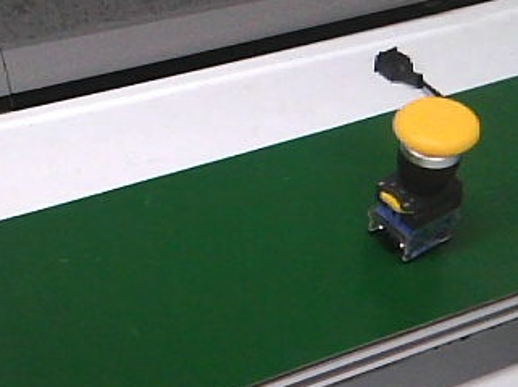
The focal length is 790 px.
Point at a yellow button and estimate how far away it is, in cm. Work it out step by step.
Position in the image: (436, 126)
Edges: (394, 126), (478, 126)
Span in the image = 478 - 394 = 84 px
Real span ≈ 3.5 cm
Depth = focal length * real span / span in the image = 790 * 3.5 / 84 = 32.9 cm
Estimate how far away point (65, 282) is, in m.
0.397
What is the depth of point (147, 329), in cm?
37.8
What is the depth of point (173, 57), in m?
0.617
